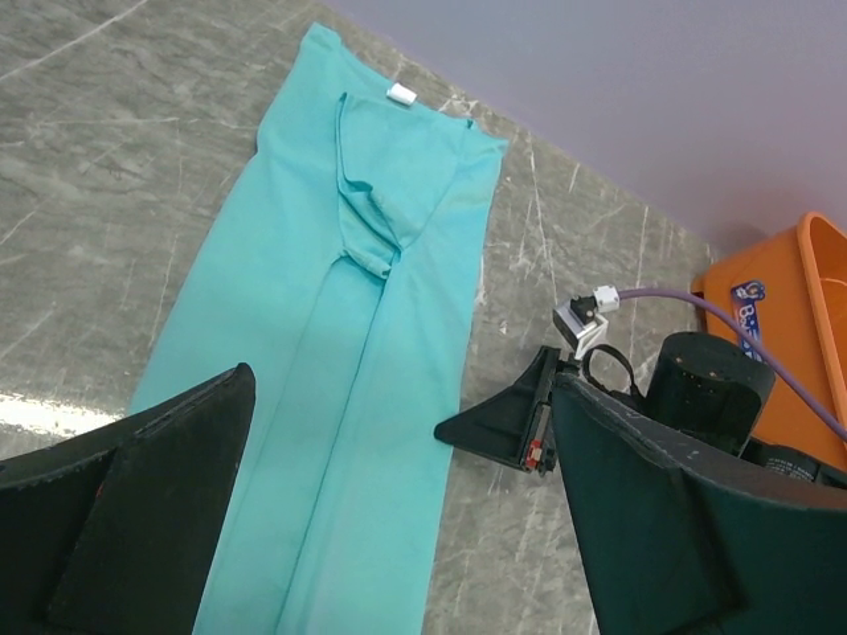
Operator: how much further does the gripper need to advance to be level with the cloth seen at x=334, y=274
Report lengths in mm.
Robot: 232 millimeters
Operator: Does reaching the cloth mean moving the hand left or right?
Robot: left
